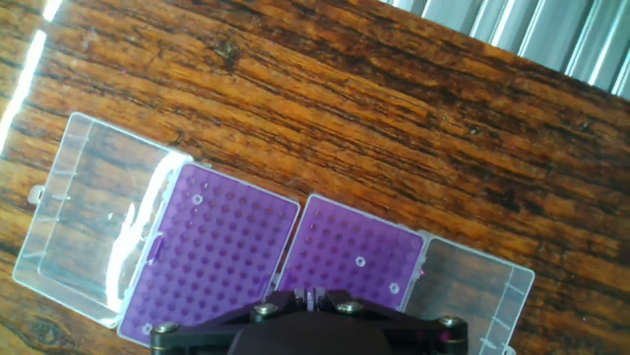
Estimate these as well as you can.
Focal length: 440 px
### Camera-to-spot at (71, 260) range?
around 0.327 m

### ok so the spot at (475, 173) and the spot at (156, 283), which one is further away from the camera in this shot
the spot at (475, 173)

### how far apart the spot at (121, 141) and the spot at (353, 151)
around 0.170 m

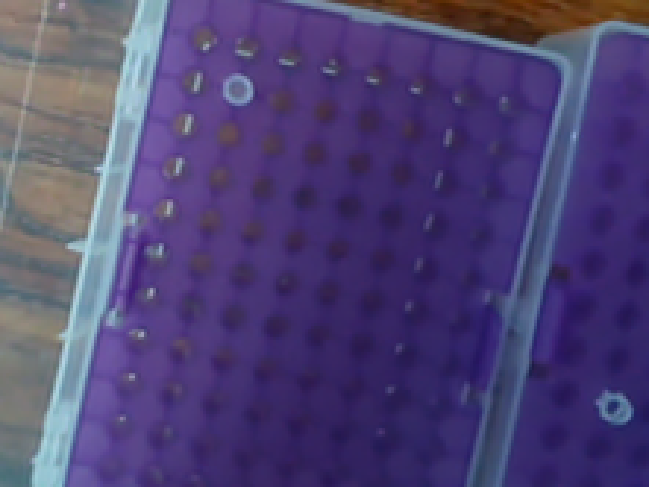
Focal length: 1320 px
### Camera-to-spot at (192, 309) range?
around 0.266 m

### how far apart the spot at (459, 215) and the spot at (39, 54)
around 0.104 m

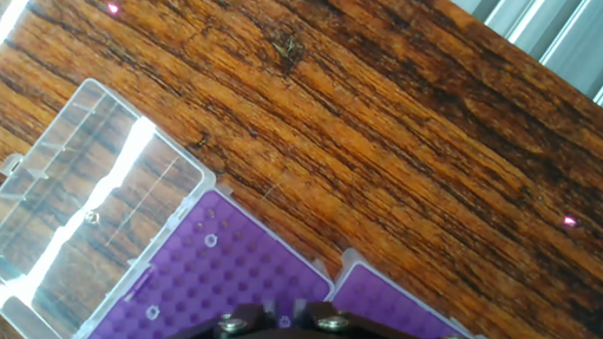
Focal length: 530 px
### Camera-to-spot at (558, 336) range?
around 0.315 m

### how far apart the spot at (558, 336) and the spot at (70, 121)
around 0.307 m

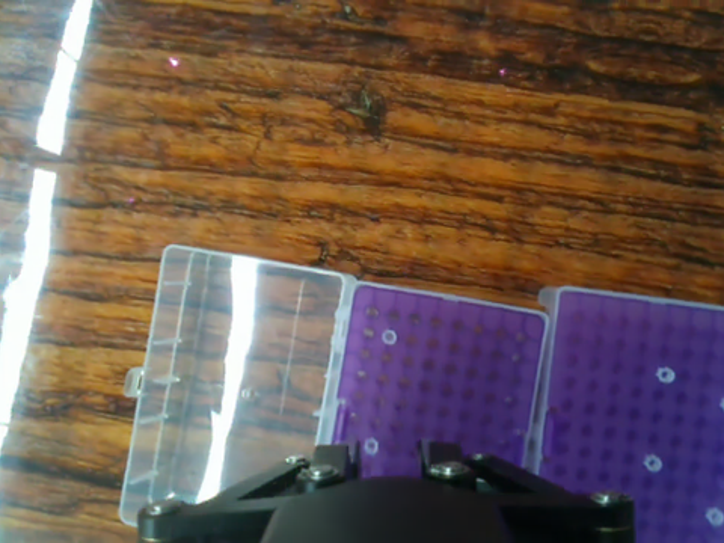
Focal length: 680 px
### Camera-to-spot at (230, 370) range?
around 0.327 m

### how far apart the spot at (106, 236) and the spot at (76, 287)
around 0.028 m

